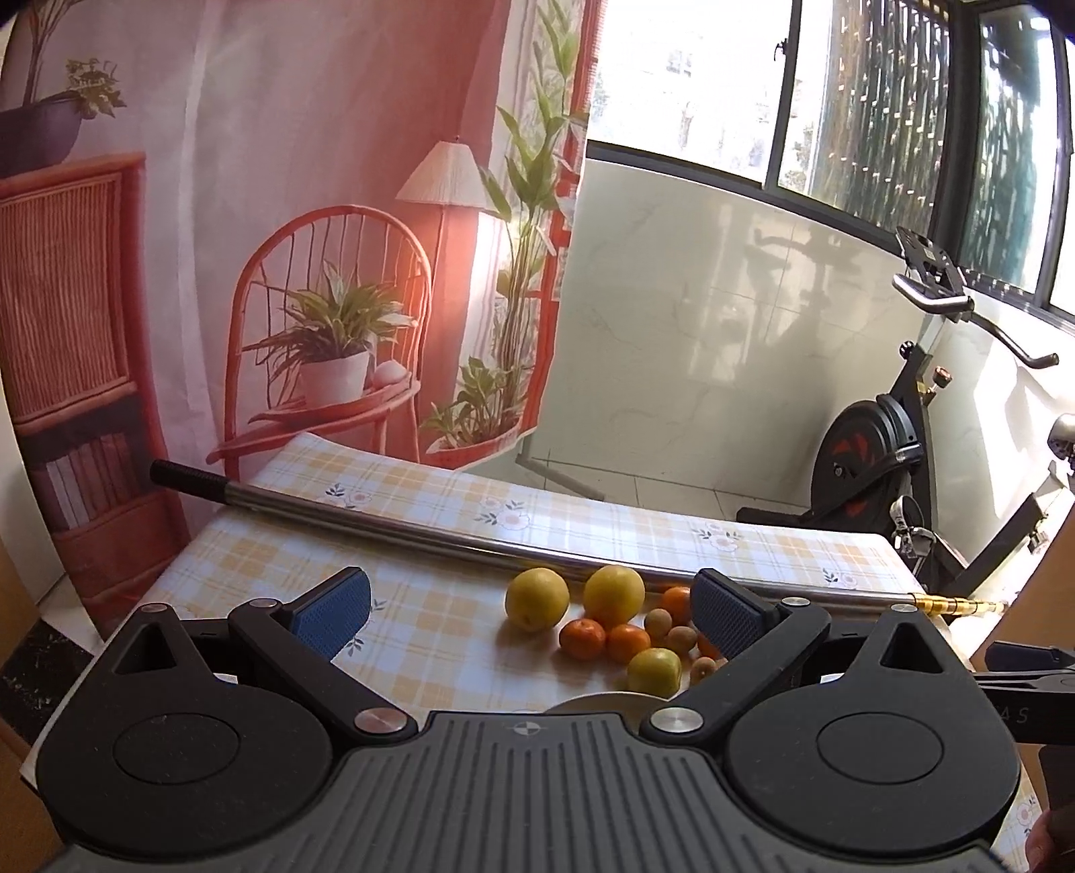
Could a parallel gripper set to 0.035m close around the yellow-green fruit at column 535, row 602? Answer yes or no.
no
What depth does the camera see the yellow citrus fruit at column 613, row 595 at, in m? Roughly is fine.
0.43
